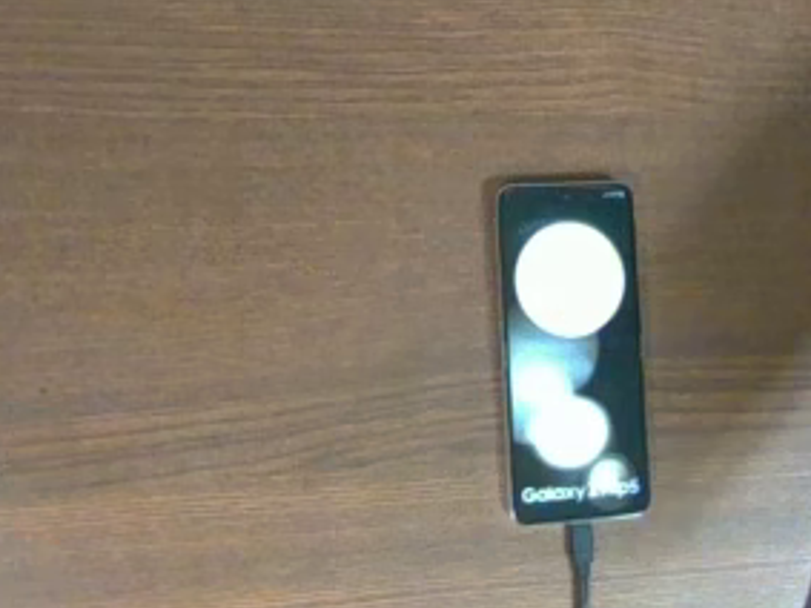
The z-distance from the camera to the phone near 577,425 is 45.6 centimetres.
The true length of the phone near 577,425, not its pixel size, is 16.4 centimetres.
The breadth of the phone near 577,425 is about 7.0 centimetres.
